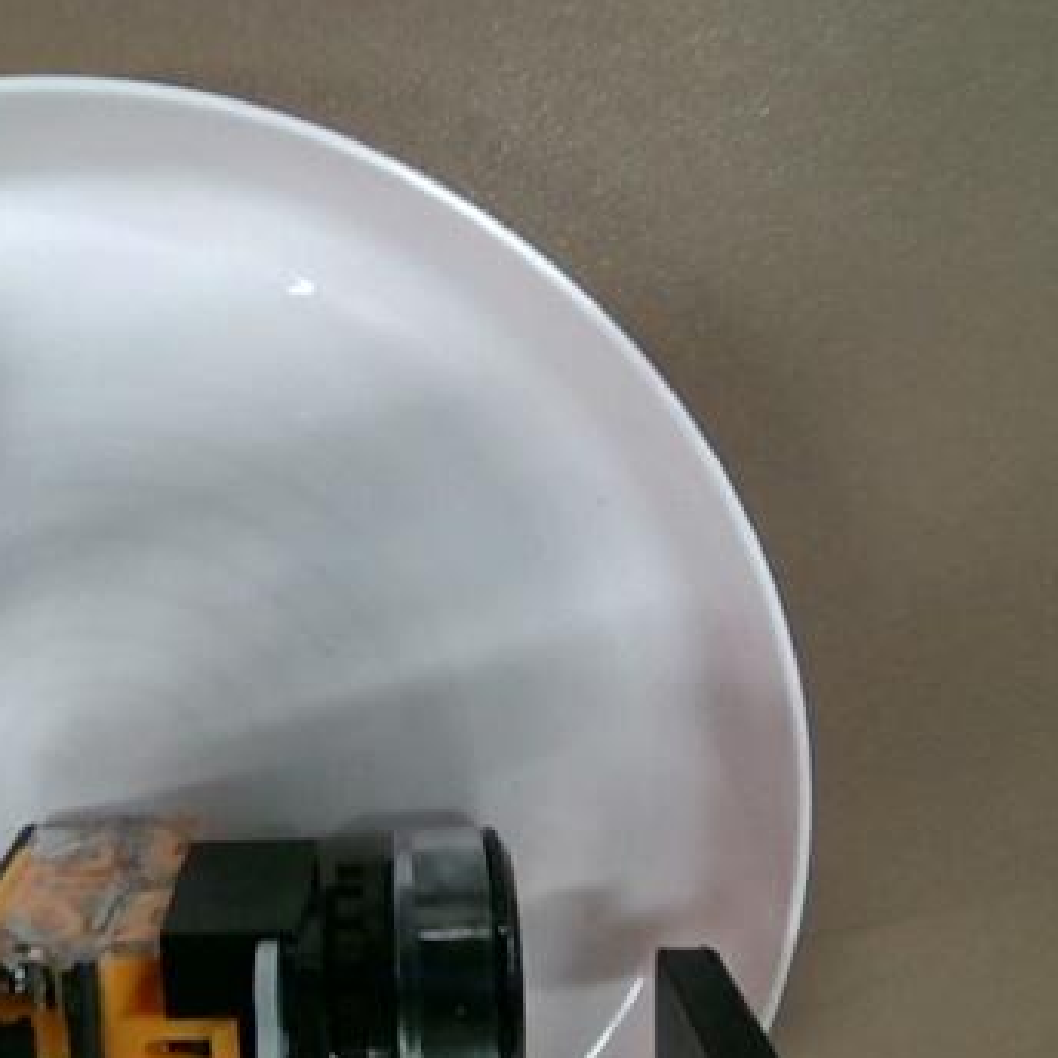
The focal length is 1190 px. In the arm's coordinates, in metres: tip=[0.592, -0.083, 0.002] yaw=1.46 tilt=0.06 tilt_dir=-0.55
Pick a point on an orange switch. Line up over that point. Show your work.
Orange switch: at (235, 998)
Spot straight below the gripper: (303, 973)
Gap right in the picture ≈ -0.006 m
Gap up in the picture ≈ 0.011 m (as if seen from straight overhead; perspective puts the point's pixel below the landing spot)
Picture right, in the arm's axes = (cos(yaw), sin(yaw)) = (cos(1.46), sin(1.46)) = (0.111, 0.994)
Picture up, in the arm's axes = (-sin(yaw), cos(yaw)) = (-0.994, 0.111)
Move = gap right × picture right + gap up × picture up = -0.006 × (0.111, 0.994) + 0.011 × (-0.994, 0.111) = (-0.012, -0.005) m
Target = tip + move = (0.592, -0.083) + (-0.012, -0.005) = (0.580, -0.088) m
Length of the move = √((-0.012)² + (-0.005)²) = 0.013 m
Already lined up (within 0.02 m)? 0.013 < 0.02, so yes
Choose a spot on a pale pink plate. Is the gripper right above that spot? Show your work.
Pale pink plate: at (253, 502)
Spot straight below the gripper: (303, 973)
Gap right in the picture ≈ -0.006 m
Gap up in the picture ≈ 0.065 m
Picture right, in the arm's axes = (cos(yaw), sin(yaw)) = (cos(1.46), sin(1.46)) = (0.111, 0.994)
Picture up, in the arm's axes = (-sin(yaw), cos(yaw)) = (-0.994, 0.111)
Move = gap right × picture right + gap up × picture up = -0.006 × (0.111, 0.994) + 0.065 × (-0.994, 0.111) = (-0.065, 0.001) m
Target = tip + move = (0.592, -0.083) + (-0.065, 0.001) = (0.527, -0.082) m
Length of the move = √((-0.065)² + 0.001²) = 0.065 m
Lined up (within 0.02 m)? 0.065 ≥ 0.02, so no
